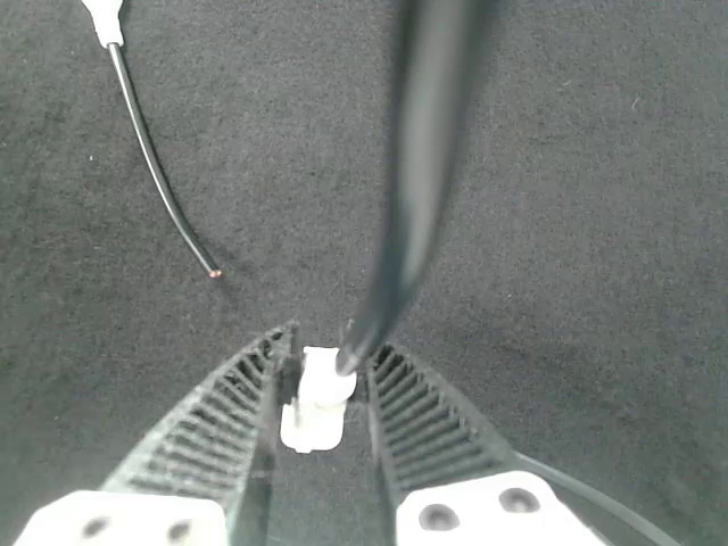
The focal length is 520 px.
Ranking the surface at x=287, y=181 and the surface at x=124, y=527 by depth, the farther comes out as the surface at x=287, y=181.
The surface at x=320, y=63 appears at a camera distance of 23.3 centimeters.
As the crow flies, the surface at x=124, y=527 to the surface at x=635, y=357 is 19.4 centimeters.
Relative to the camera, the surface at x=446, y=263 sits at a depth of 21.2 centimeters.
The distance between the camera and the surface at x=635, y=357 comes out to 20.5 centimeters.
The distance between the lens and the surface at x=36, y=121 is 22.5 centimeters.
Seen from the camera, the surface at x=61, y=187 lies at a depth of 21.9 centimeters.
